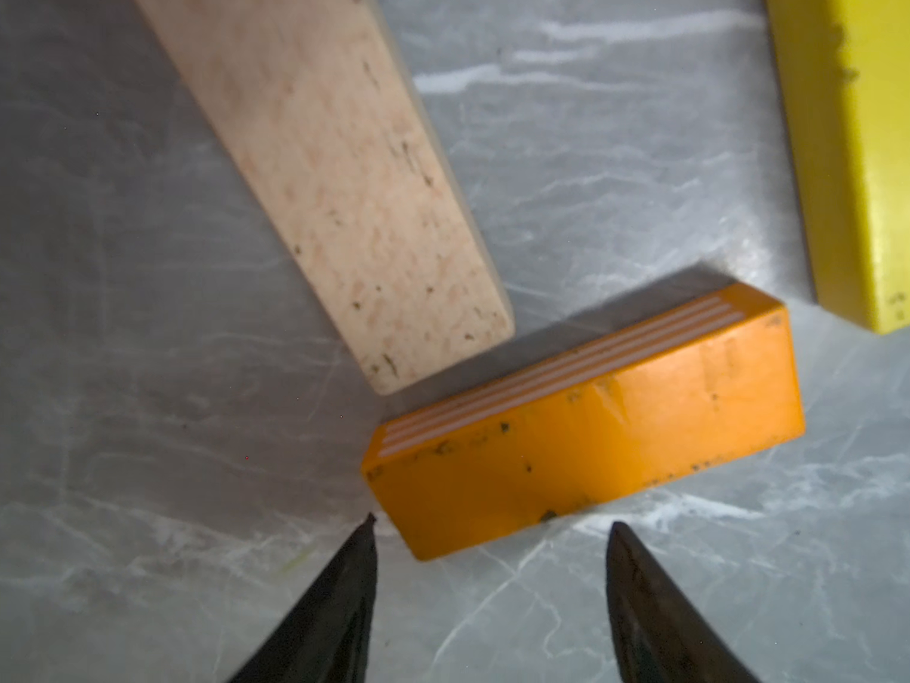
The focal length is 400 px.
### how far to the tan bar from the fingertips
Roughly is fine.
83 millimeters

